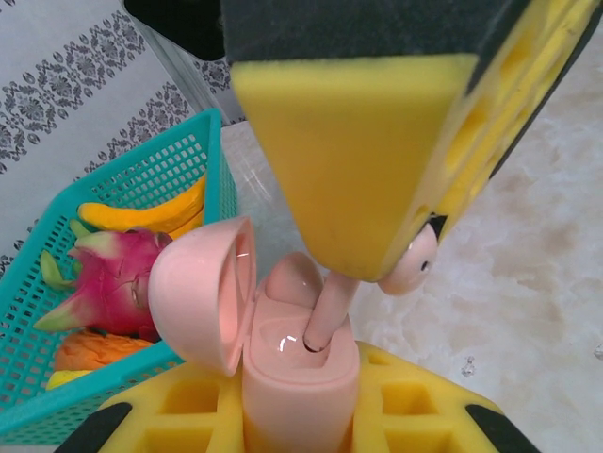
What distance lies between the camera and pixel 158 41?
0.67m

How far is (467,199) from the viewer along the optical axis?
80mm

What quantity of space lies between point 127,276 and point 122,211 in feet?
0.50

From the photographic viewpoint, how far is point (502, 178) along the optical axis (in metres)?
0.32

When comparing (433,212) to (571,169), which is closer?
(433,212)

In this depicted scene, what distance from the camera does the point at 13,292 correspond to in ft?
1.24

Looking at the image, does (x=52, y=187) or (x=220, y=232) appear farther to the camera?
(x=52, y=187)

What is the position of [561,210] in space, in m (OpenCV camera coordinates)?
(0.201, -0.014, 0.278)

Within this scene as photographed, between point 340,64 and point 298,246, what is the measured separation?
336 millimetres

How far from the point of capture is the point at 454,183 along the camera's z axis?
6.9 centimetres

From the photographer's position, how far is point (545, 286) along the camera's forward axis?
24.6 centimetres

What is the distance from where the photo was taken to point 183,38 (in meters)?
0.12

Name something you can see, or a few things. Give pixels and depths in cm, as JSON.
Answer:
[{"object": "dragon fruit", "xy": [113, 274], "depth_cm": 31.7}, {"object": "pale pink earbud", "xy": [412, 260], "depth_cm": 6.7}, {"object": "pink charging case", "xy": [301, 368], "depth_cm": 5.9}]

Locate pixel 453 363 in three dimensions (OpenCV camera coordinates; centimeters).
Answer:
(10.3, 8.7, 23.9)

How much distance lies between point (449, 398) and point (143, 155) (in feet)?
1.63

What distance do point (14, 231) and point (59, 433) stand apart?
11.03 inches

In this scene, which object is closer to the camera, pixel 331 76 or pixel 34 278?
pixel 331 76

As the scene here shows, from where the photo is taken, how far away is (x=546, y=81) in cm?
7.6
